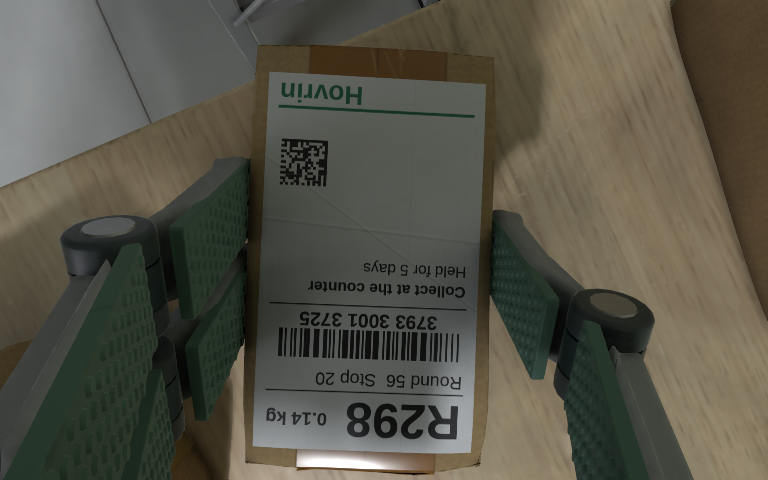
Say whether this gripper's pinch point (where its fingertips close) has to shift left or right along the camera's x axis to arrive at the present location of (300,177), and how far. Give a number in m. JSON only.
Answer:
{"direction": "left", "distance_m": 0.024}

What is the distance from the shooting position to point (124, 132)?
1028 millimetres

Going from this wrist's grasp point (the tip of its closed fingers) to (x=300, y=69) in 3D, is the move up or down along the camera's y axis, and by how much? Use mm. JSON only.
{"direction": "up", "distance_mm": 67}

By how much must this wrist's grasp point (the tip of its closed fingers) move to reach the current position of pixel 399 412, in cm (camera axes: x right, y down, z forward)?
(1.0, 5.2, -0.2)

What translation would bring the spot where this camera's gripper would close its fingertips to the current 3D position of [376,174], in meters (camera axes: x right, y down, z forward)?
(0.002, -0.030, -0.001)

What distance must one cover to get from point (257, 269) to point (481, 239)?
0.079 metres

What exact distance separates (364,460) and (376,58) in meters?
0.140

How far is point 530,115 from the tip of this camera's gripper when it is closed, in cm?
12.6

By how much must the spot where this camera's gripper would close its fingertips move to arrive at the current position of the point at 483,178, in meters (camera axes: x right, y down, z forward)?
(0.040, -0.029, 0.001)

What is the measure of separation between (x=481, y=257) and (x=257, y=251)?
0.078m

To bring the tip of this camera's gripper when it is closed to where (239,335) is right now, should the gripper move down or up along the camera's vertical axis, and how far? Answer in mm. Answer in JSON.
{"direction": "down", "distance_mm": 26}

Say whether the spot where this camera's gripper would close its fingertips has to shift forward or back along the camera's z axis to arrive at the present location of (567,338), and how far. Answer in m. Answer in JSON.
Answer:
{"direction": "back", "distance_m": 0.047}

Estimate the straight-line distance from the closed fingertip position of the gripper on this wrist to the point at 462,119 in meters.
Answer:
0.059

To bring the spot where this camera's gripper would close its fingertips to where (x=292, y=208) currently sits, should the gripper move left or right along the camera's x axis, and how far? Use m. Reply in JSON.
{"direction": "left", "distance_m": 0.027}

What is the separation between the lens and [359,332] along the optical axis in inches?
6.83

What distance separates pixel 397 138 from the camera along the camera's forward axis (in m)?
0.175

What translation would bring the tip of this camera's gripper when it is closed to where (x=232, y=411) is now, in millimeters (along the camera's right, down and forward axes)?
(-68, 75, 66)

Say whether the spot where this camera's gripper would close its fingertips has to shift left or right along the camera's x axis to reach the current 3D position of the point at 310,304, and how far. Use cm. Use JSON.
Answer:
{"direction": "left", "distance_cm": 2.1}

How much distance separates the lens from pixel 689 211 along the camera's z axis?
250 mm

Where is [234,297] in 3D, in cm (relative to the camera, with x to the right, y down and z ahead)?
(-4.9, 1.9, 16.4)
